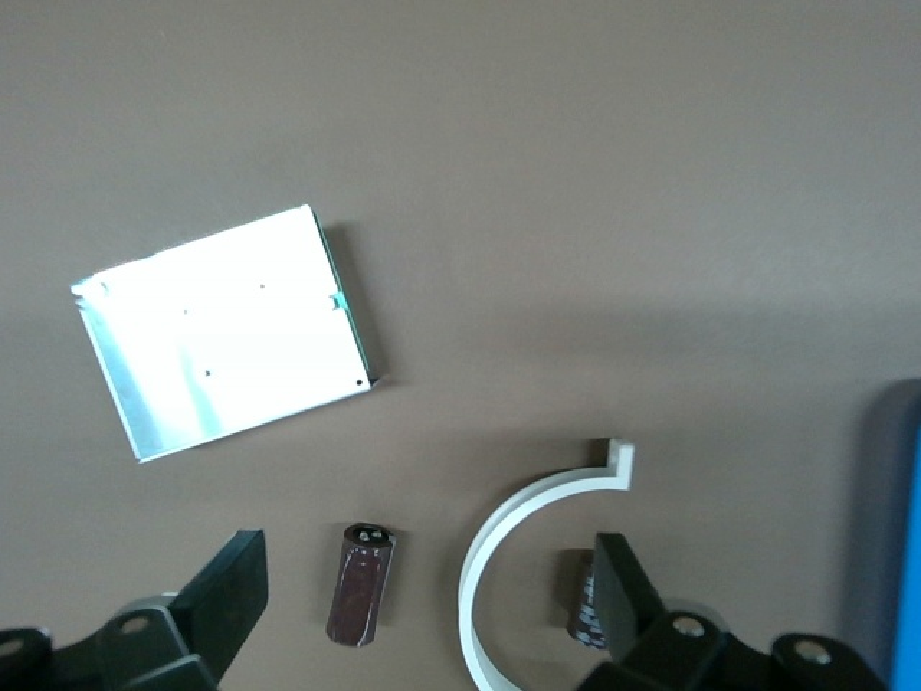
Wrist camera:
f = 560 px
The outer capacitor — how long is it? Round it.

7 centimeters

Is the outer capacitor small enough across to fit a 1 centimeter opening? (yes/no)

no

